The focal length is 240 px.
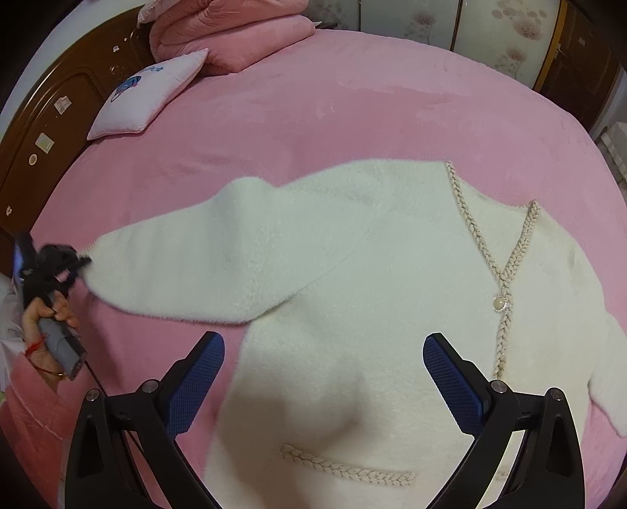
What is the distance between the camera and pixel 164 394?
74 millimetres

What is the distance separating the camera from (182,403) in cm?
7.9

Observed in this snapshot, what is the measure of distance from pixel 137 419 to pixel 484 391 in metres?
0.13

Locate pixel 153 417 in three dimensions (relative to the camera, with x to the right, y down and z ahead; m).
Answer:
(-0.059, 0.057, 0.060)

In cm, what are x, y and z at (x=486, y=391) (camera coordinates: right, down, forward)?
(6.2, 4.7, 6.1)

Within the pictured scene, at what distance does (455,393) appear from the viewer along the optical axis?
73 millimetres

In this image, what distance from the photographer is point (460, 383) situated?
0.07 m

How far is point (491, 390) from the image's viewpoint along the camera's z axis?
6.1 cm

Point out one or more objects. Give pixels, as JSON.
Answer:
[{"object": "pearl button", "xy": [499, 302]}]

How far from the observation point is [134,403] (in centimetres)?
6.4

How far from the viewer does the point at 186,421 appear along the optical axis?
77 mm

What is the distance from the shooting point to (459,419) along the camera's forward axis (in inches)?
2.62
